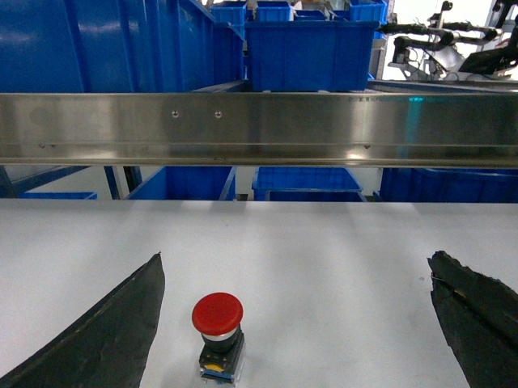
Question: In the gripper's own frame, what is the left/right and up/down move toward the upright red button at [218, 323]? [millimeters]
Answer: 43 millimeters to the left, 122 millimeters down

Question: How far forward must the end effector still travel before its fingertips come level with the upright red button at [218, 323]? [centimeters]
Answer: roughly 7.9 centimeters

